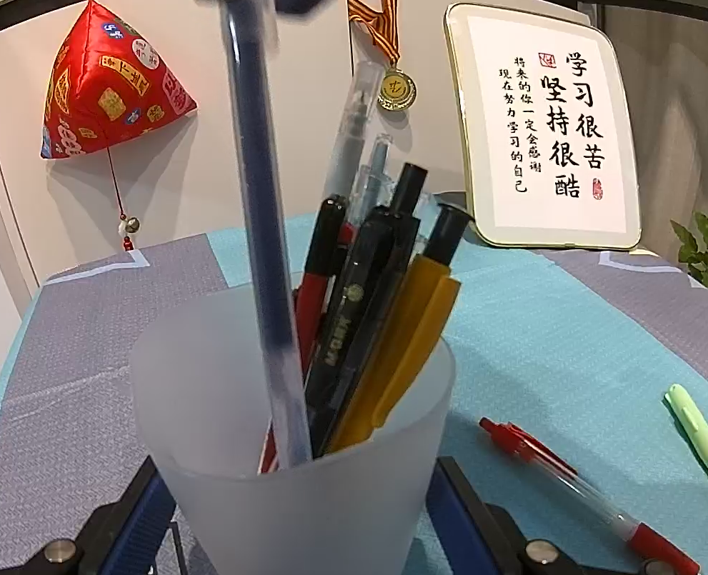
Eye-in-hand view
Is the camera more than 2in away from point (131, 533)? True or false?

true

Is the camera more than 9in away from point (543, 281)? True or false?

true

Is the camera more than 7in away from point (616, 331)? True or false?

true

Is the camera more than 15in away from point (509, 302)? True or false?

false

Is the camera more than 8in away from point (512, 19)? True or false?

true

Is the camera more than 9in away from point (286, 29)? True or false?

true

